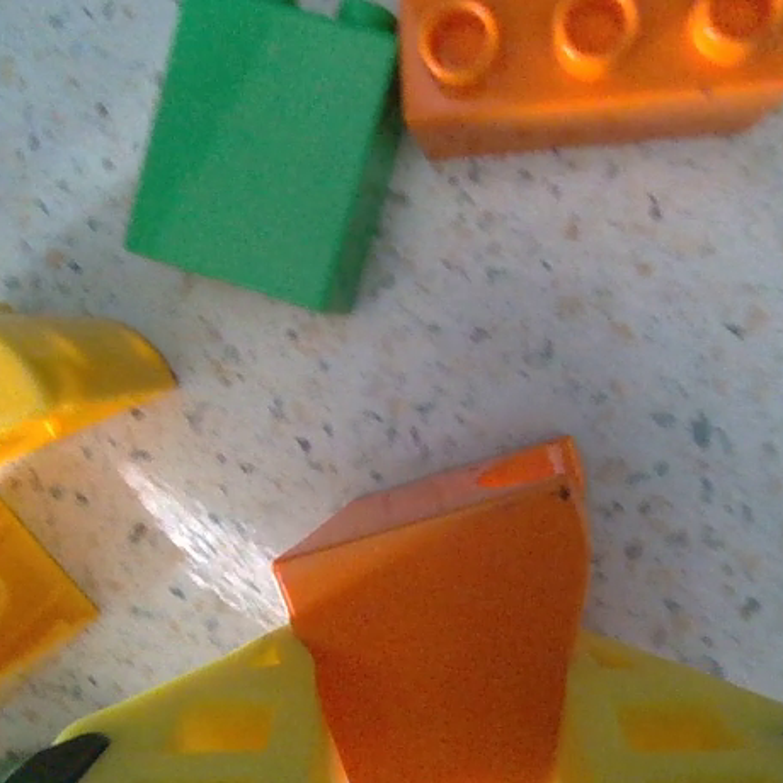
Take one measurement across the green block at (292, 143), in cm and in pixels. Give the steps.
Actual span ~ 3.3 cm
Endpoints: (157, 112), (391, 167)
Span in pixels = sqrt((391 - 157)**2 + (167 - 112)**2) = 240 px
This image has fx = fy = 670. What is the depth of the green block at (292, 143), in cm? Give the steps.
Depth = focal length * actual span / span in pixels = 670 * 3.3 / 240 = 9.2 cm
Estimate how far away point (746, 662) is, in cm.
10.5
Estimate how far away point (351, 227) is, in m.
0.093
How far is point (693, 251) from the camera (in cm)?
9.9
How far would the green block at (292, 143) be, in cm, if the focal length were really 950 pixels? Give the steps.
Depth = focal length * actual span / span in pixels = 950 * 3.3 / 240 = 13.1 cm
